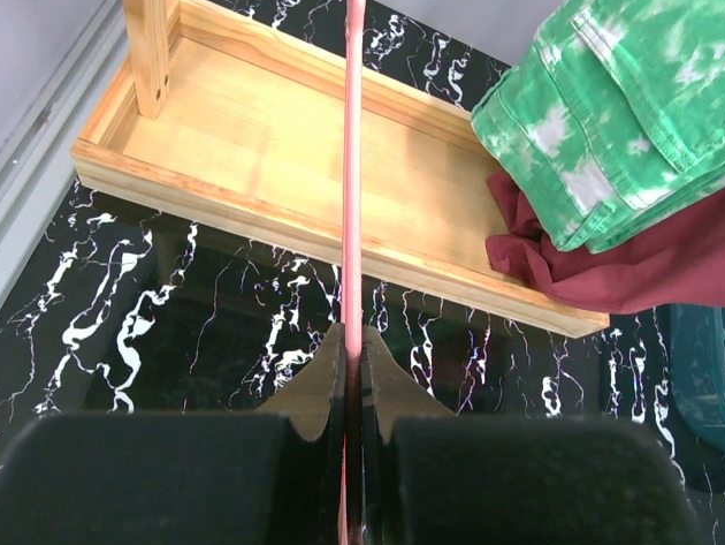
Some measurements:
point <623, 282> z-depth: 43.8 cm
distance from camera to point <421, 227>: 52.7 cm
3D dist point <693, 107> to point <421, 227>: 28.7 cm
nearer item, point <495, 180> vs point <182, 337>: point <182, 337>
